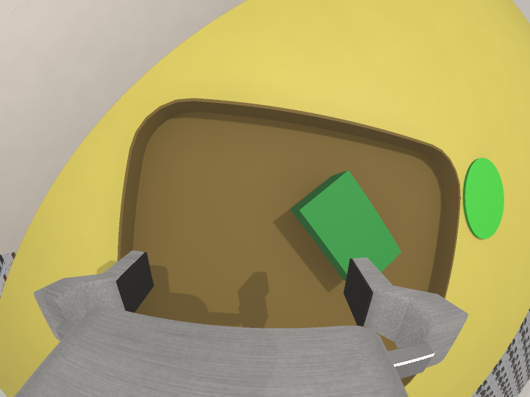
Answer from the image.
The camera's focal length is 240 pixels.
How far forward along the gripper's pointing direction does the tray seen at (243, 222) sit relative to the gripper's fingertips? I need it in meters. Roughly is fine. That'd be 0.09 meters.
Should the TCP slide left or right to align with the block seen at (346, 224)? The answer is right.
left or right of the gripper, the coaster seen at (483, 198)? That's right.
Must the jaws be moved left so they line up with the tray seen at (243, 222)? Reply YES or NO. YES
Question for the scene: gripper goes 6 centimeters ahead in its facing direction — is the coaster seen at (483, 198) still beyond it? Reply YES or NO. YES
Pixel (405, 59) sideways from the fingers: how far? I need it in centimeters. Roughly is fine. My estimate is 16 centimeters right.
